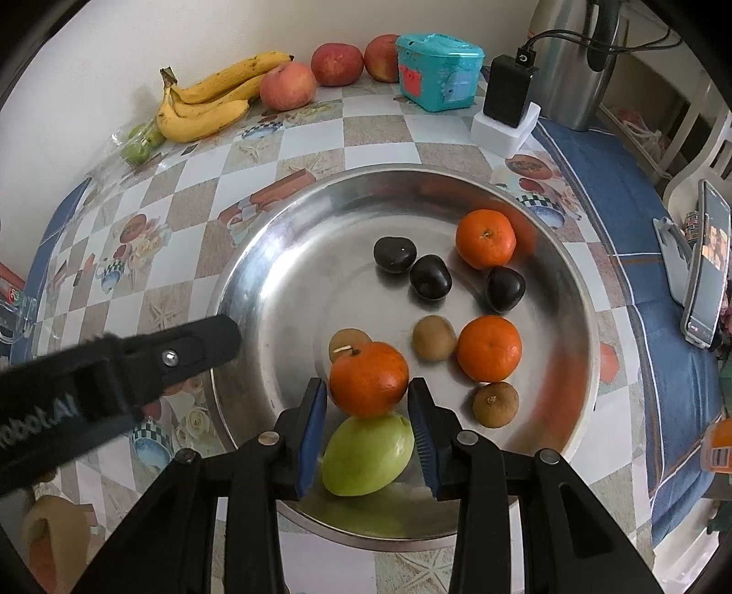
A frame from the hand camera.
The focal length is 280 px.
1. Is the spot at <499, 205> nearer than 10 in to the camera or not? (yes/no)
Yes.
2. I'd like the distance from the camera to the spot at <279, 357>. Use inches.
6.7 in.
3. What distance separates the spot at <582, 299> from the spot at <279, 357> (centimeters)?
19.3 cm.
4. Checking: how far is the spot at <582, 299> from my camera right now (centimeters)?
13.3 cm.
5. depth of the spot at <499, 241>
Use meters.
0.150 m.
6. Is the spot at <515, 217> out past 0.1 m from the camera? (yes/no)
Yes.
